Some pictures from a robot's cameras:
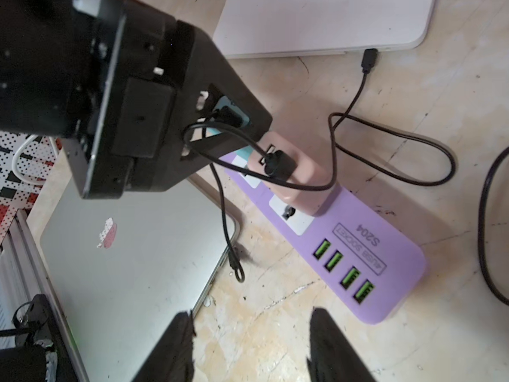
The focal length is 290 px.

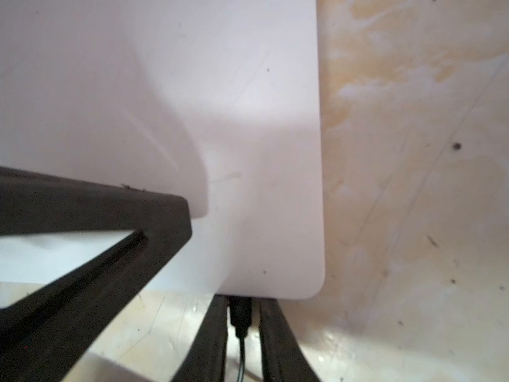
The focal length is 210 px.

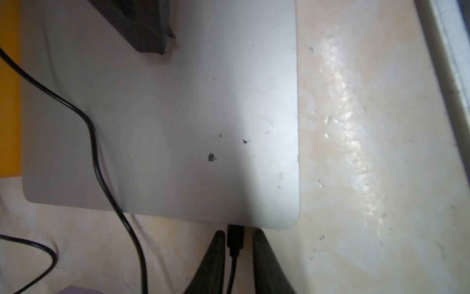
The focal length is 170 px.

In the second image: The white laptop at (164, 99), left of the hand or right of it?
Left
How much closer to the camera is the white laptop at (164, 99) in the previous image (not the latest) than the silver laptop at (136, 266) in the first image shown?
0.215 meters
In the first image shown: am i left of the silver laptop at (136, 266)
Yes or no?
No
